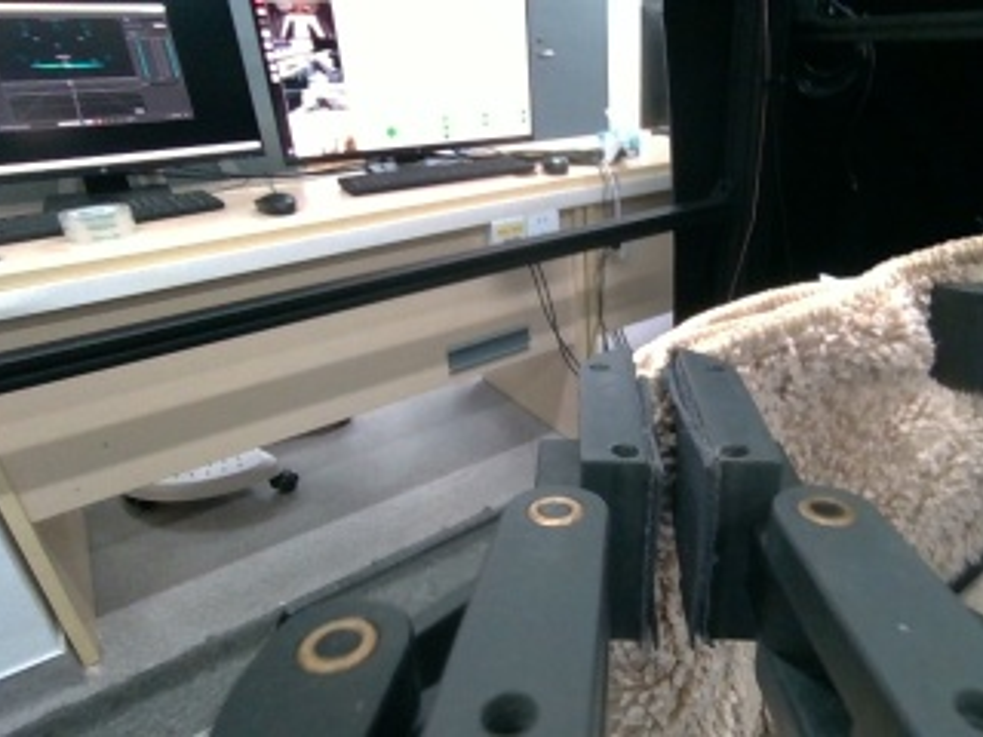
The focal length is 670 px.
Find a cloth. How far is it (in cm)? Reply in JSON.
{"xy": [898, 437], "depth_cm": 15.8}
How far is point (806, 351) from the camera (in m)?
0.13
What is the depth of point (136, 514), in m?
1.62
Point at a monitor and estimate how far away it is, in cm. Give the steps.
Position in the image: (394, 72)
Endpoints: (268, 81), (529, 81)
Size in pixels = 529 - 268 = 261 px
Real size ~ 61.1 cm
Distance from the camera = focal length * real size / size in pixels = 670 * 61.1 / 261 = 156.8 cm
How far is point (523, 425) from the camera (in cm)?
194.4
